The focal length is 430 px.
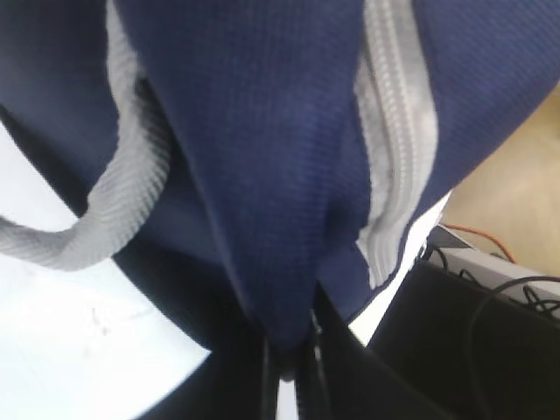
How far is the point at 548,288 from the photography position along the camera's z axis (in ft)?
2.119

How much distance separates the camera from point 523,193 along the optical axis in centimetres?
123.9

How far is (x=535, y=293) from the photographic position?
2.124ft

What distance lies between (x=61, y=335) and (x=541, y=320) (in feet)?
1.974

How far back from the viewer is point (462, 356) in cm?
64.5

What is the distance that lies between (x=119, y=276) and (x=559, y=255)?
51.40 inches

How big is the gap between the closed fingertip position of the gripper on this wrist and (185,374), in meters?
0.181

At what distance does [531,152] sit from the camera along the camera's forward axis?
1.263 m

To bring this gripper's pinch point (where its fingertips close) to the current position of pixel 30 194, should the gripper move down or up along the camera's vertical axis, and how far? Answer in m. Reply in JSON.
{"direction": "up", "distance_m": 0.032}

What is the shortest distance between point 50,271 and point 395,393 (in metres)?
0.255

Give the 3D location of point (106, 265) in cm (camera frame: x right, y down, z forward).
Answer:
(-10.9, 4.4, 27.2)

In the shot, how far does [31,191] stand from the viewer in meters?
0.270

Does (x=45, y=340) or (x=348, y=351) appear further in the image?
(x=45, y=340)

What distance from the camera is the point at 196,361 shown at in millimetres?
273

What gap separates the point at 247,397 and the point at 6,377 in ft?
0.832

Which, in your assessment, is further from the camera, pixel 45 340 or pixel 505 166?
pixel 505 166

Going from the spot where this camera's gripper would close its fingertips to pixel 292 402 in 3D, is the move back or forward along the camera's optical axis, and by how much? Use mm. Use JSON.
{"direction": "forward", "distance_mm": 162}

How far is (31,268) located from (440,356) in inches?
23.38

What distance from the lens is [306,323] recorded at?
0.298ft

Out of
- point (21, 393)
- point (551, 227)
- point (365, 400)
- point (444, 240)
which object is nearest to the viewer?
point (365, 400)

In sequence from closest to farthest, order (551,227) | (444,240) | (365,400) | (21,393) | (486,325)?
(365,400) < (21,393) < (486,325) < (444,240) < (551,227)

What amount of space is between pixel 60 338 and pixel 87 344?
0.61 inches

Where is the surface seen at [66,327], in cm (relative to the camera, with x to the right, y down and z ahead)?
(-12.9, 8.0, 26.3)

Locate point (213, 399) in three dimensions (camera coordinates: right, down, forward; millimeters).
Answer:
(-10, 30, 65)

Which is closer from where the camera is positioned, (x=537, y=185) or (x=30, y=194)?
(x=30, y=194)

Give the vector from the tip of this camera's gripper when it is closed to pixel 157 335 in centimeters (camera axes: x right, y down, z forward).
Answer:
(-7.9, 5.6, 15.1)

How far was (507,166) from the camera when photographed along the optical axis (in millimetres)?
1245
